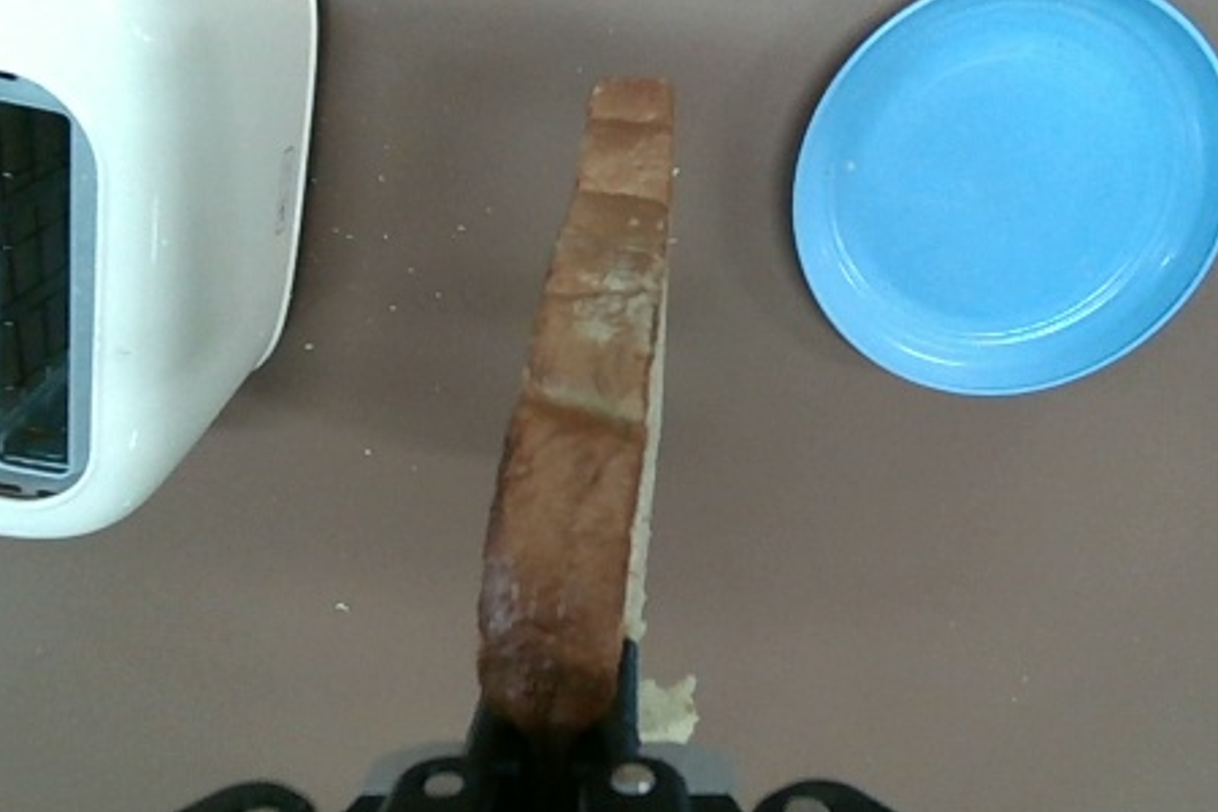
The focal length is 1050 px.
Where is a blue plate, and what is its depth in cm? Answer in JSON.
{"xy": [1019, 169], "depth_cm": 48.0}
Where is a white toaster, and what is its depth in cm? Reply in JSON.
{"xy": [33, 71], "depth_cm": 30.3}
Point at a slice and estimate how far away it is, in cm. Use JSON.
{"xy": [569, 526], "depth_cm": 12.6}
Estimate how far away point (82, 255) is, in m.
0.327
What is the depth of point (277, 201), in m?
0.434
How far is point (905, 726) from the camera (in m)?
0.613
